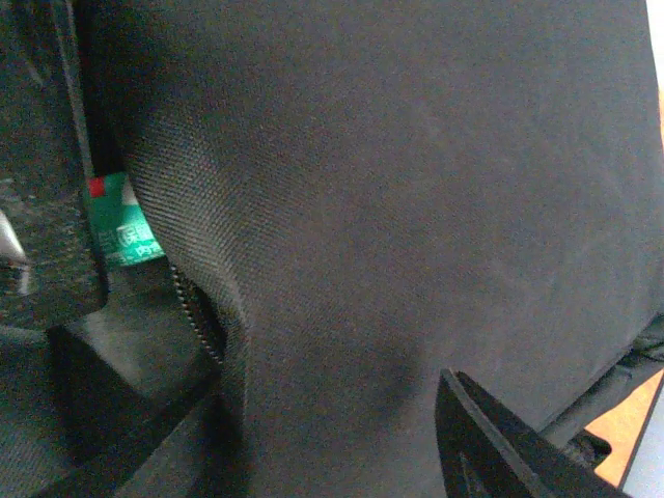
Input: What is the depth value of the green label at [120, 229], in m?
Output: 0.078 m.
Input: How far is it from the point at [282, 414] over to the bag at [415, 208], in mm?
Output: 65 mm.
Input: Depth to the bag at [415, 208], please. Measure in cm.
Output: 11.7 cm.
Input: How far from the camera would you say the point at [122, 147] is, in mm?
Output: 73 mm.
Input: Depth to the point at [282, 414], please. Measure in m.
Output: 0.088 m.
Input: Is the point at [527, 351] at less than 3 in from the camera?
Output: No.
